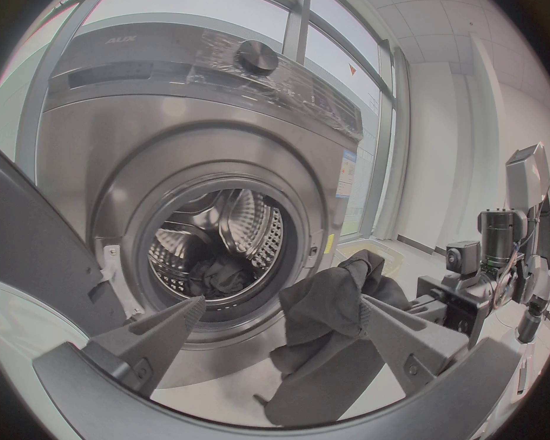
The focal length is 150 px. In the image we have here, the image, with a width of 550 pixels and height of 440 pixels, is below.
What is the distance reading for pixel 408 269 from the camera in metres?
1.166

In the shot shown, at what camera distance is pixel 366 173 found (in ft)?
5.234

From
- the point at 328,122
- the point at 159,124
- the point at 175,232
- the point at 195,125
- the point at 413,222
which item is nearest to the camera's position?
the point at 159,124

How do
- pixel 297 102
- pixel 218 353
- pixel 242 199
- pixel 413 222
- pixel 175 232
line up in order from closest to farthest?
pixel 297 102
pixel 218 353
pixel 175 232
pixel 242 199
pixel 413 222

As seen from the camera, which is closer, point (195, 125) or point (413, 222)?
point (195, 125)

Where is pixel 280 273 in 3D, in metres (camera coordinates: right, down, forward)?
(0.014, 0.134, 0.371)

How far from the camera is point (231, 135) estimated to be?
0.607ft

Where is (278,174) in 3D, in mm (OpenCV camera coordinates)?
(6, -75, 246)

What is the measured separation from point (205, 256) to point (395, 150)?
2315mm

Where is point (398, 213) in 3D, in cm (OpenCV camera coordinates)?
(177.8, -8.7, 183.8)

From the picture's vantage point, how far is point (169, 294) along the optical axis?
0.255 metres

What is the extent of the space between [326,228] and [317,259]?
83 mm

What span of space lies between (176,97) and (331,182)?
30.3 centimetres

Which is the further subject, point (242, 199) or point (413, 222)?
point (413, 222)

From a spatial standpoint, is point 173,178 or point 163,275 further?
point 163,275

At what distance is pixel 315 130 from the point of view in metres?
0.241

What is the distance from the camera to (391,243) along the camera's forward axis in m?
1.764

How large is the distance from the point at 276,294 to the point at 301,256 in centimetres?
10.9

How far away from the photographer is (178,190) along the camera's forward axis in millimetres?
169

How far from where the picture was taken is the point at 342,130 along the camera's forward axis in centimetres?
27.1

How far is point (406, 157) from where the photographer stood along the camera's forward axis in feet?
5.036

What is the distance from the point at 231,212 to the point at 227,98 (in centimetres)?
39.2

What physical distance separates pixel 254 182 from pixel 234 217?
331 millimetres
